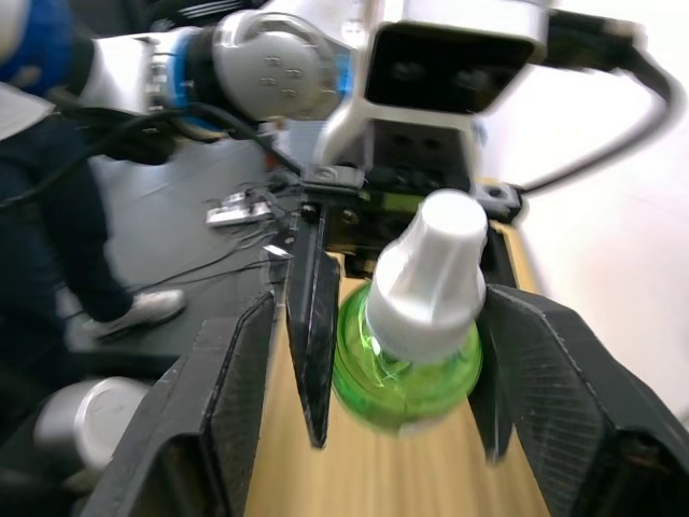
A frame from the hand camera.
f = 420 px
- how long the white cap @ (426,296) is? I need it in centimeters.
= 4.1
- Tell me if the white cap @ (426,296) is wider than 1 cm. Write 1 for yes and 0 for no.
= 1
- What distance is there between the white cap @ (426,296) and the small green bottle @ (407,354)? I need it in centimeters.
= 1.8
